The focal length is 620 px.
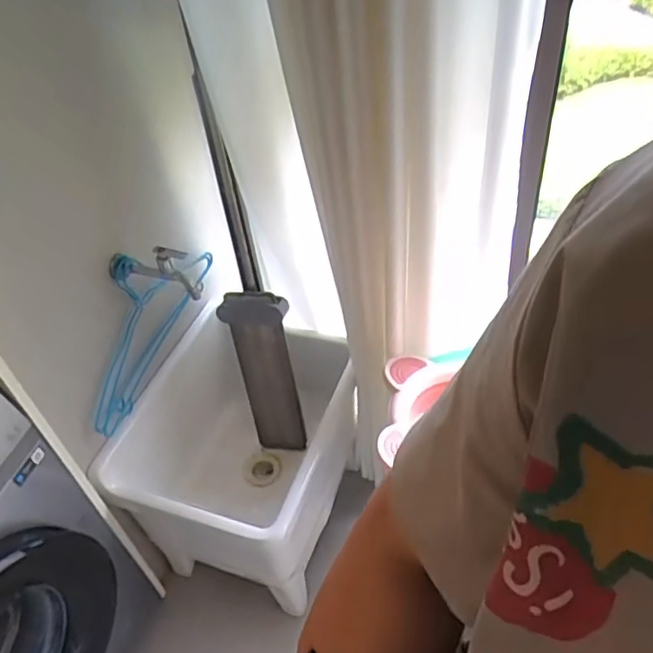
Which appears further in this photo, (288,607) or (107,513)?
(288,607)

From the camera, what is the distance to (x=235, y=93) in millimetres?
1096

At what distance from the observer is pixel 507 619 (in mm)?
228

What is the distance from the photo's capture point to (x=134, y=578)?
4.474ft

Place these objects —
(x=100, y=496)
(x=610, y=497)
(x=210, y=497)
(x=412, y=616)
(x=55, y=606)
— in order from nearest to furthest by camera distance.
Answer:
1. (x=610, y=497)
2. (x=412, y=616)
3. (x=55, y=606)
4. (x=100, y=496)
5. (x=210, y=497)

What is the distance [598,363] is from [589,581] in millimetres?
76

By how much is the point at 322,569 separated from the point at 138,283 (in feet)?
2.45

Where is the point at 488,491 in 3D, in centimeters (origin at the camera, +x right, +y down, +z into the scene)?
(6.6, 6.8, 25.6)

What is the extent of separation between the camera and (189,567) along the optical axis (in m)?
1.43

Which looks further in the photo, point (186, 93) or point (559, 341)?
point (186, 93)

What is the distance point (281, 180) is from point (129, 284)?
0.34 metres

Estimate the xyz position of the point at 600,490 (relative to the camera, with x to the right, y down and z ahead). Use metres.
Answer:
(0.088, 0.053, 0.200)

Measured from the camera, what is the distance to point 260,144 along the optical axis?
1.13 metres

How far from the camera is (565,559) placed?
210 mm

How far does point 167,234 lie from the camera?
5.330 ft

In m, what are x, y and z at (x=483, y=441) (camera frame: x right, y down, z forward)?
(0.063, 0.046, 0.252)

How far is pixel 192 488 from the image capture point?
4.217 feet

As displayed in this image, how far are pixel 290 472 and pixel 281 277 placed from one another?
44.6 cm

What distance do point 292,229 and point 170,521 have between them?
2.045ft

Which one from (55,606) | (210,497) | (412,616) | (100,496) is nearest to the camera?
(412,616)

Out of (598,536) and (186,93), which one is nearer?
(598,536)

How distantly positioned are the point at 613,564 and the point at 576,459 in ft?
0.12

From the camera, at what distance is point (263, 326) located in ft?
4.22
